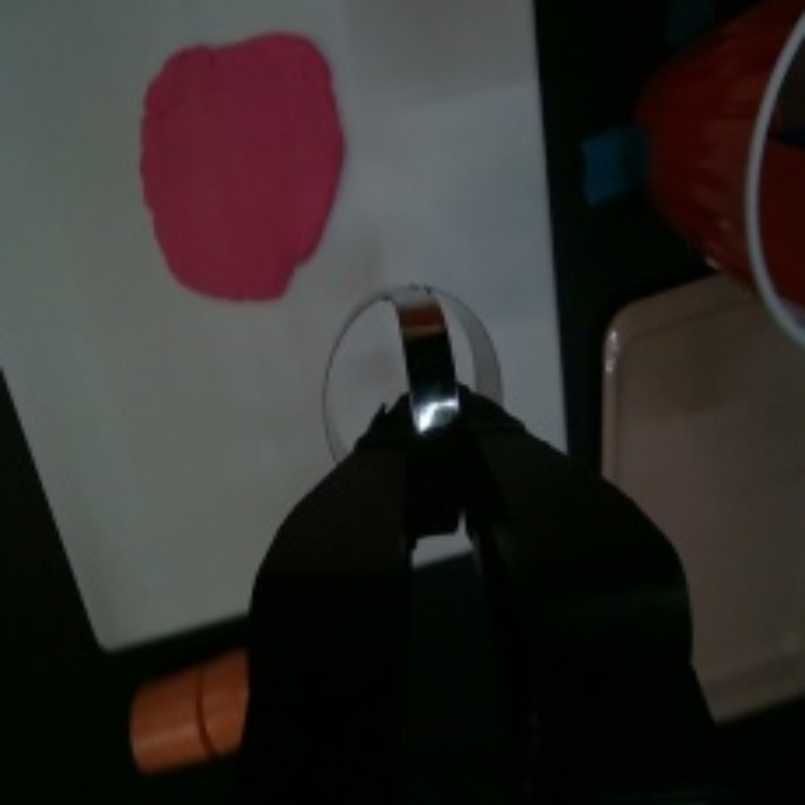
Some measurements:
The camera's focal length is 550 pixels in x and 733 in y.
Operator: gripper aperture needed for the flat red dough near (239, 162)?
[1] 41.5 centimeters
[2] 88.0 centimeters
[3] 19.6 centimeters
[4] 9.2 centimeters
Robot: 4
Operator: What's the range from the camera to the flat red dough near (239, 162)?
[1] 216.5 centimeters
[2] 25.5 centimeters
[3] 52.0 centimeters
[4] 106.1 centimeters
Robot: 2
